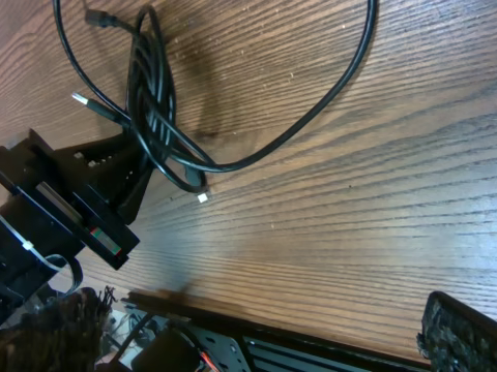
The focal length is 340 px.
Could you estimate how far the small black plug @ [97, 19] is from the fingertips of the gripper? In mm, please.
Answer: 285 millimetres
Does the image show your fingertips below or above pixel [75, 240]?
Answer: below
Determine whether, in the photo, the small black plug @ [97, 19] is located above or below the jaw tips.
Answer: above
